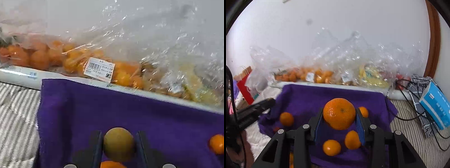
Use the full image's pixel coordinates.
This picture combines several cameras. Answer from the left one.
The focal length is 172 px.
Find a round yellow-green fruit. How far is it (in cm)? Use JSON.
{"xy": [119, 144], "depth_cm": 11.1}
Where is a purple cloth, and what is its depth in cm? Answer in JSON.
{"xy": [172, 122], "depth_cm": 28.3}
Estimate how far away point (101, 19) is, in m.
0.31
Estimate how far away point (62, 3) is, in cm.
31.5
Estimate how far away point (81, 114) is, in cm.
23.8
